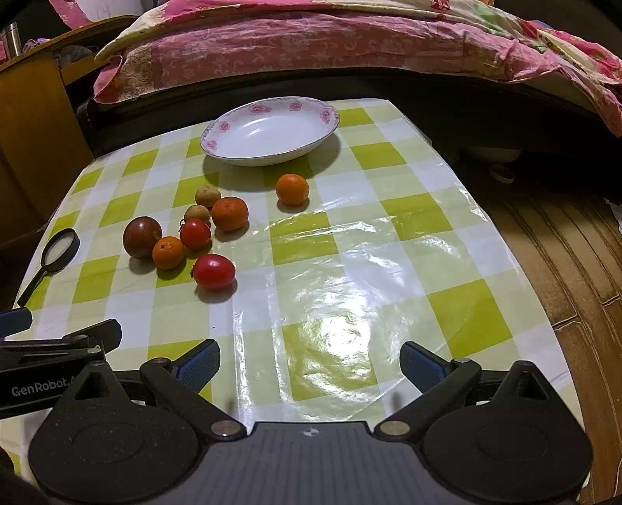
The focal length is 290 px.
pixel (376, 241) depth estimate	247 mm
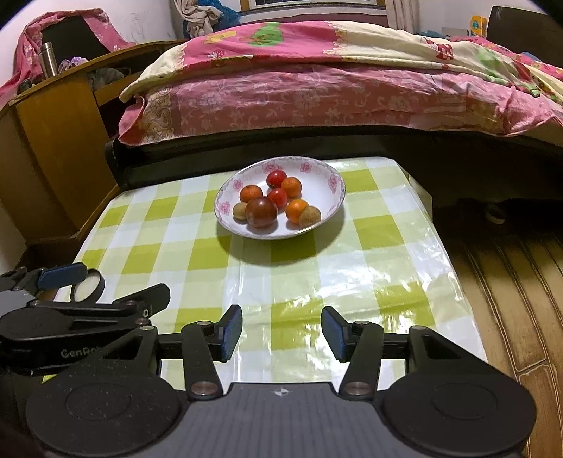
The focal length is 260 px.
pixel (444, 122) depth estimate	377 mm
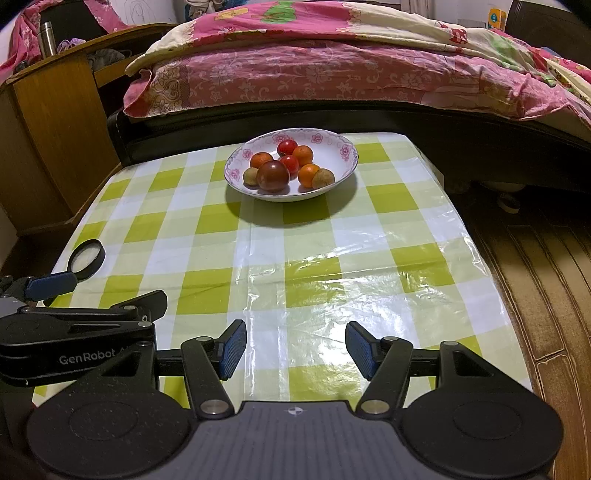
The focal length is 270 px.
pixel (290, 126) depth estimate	434 mm
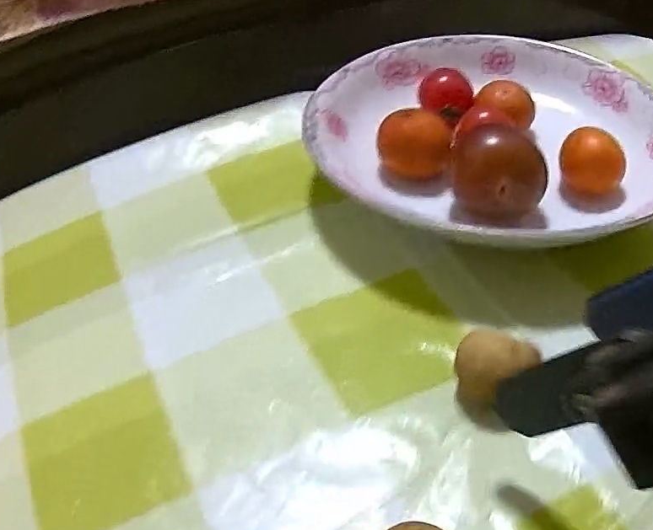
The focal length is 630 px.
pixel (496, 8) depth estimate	378 mm
